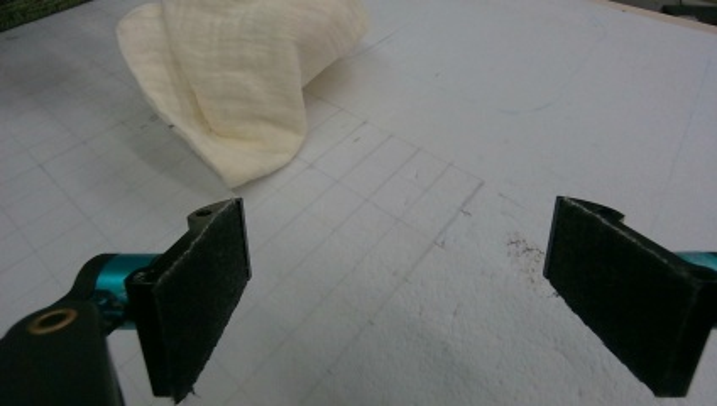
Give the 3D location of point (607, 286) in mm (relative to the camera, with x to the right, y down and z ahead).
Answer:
(52, 18, 76)

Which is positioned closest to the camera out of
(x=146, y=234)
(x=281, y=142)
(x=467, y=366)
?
(x=467, y=366)

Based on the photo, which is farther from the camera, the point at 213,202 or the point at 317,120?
the point at 317,120

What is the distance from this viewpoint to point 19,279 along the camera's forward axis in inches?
6.19

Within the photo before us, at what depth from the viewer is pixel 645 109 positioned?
0.742 feet

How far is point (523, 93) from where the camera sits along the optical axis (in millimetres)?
237

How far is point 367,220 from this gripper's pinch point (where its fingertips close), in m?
0.062

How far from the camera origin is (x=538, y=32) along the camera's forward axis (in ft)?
0.949

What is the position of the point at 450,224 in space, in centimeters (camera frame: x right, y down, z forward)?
(4.3, 1.0, 17.3)

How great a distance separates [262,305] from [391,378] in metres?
0.057

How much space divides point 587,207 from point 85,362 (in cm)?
9.9

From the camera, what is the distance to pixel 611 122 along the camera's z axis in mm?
218

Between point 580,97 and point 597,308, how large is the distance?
0.202 metres

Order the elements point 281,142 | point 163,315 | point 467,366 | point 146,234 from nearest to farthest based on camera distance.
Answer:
1. point 163,315
2. point 467,366
3. point 146,234
4. point 281,142

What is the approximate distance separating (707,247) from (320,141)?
191mm

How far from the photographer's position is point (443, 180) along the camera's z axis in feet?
0.625

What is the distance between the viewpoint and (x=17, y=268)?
0.161 m

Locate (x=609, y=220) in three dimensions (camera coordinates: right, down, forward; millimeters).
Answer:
(53, 4, 78)

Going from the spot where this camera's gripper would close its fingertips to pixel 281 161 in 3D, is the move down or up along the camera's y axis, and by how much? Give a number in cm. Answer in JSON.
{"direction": "up", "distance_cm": 2.9}

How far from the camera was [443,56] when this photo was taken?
0.268 metres

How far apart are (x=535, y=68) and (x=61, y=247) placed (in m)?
0.298

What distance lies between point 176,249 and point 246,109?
0.144 m

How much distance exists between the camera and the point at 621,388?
127 millimetres

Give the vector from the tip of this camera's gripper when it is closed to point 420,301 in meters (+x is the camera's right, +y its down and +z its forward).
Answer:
(0.016, 0.034, 0.036)

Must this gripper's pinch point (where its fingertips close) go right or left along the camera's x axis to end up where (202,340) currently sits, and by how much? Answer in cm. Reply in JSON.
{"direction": "left", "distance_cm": 4.1}

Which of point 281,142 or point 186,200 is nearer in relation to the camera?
point 186,200

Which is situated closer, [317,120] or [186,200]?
[186,200]
